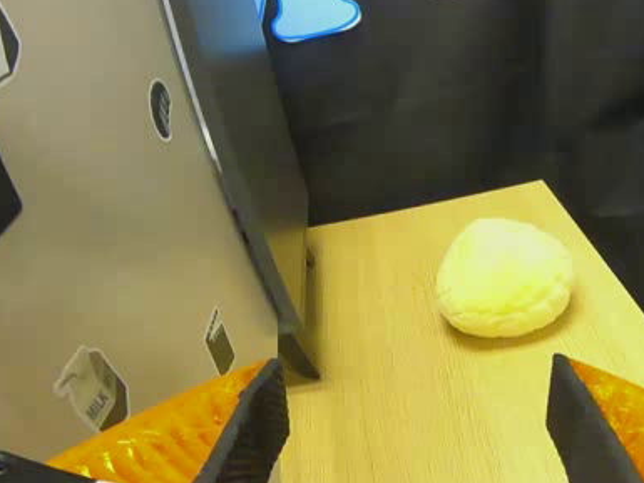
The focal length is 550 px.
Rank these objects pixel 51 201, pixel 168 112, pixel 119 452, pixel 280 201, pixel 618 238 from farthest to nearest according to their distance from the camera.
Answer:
pixel 618 238, pixel 280 201, pixel 168 112, pixel 51 201, pixel 119 452

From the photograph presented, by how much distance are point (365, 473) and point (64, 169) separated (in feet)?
1.493

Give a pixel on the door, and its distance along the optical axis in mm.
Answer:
[77, 206], 213 mm

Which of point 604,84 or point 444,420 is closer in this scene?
point 444,420

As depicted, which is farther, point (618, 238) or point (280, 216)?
point (618, 238)

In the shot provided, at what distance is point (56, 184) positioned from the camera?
19.7 cm

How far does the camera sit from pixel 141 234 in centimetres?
27.3

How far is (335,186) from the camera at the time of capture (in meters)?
0.933

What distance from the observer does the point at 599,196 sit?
915 mm

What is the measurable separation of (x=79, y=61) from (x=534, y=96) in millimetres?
841

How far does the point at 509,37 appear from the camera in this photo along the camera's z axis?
2.681ft

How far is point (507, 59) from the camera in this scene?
2.741 ft

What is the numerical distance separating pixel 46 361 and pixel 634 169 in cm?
96.4

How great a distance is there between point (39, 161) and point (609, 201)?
3.187 feet

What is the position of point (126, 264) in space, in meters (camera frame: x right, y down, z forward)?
(-0.095, 0.016, 0.248)

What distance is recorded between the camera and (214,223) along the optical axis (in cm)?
40.7

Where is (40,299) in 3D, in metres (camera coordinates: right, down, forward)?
(-0.101, 0.028, 0.173)

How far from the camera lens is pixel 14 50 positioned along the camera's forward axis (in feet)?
0.558
